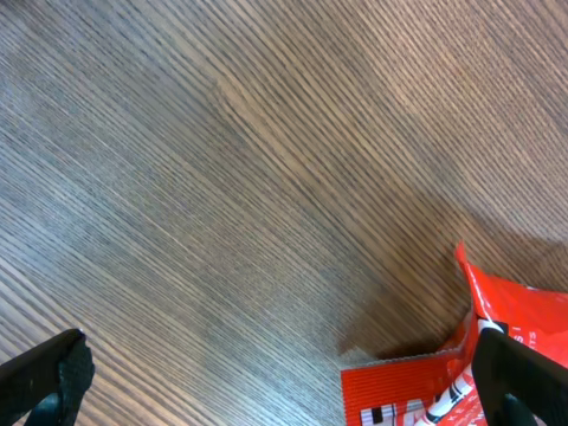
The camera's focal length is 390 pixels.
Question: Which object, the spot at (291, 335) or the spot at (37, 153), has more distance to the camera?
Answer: the spot at (291, 335)

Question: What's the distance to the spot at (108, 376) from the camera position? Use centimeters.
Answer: 20.0 cm

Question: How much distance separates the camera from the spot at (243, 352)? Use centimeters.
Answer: 19.7 cm

